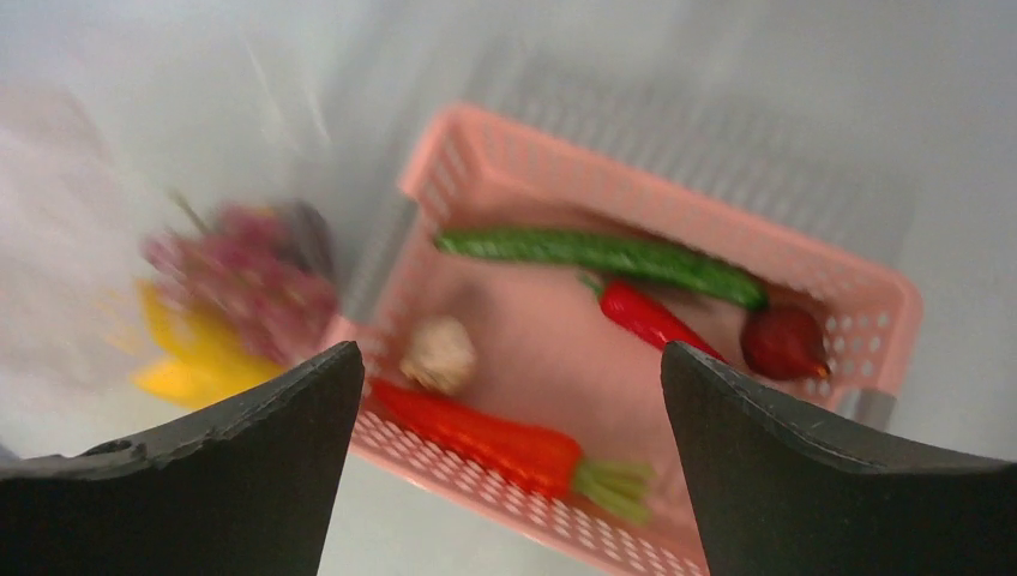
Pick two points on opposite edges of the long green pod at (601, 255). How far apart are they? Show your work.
True span ≈ 20.7 cm
Opposite edges: (461, 230), (761, 285)
Span in pixels = √((761 − 461)² + (285 − 230)²) = 305 px
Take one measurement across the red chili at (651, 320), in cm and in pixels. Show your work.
True span ≈ 2.5 cm
Opposite edges: (641, 337), (661, 304)
Span in pixels = √((661 − 641)² + (337 − 304)²) = 39 px
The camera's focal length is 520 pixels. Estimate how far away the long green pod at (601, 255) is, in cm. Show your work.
Depth = focal length × true span / span in pixels = 520 × 20.7 / 305 = 35.3 cm
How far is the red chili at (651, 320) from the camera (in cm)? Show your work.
Depth = focal length × true span / span in pixels = 520 × 2.5 / 39 = 33.3 cm
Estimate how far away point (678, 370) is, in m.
0.134
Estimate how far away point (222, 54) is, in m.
0.412
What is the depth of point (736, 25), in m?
0.396
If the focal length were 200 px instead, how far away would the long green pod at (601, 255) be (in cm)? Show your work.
Depth = focal length × true span / span in pixels = 200 × 20.7 / 305 = 13.6 cm
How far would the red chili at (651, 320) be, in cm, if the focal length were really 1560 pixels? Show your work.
Depth = focal length × true span / span in pixels = 1560 × 2.5 / 39 = 100.0 cm
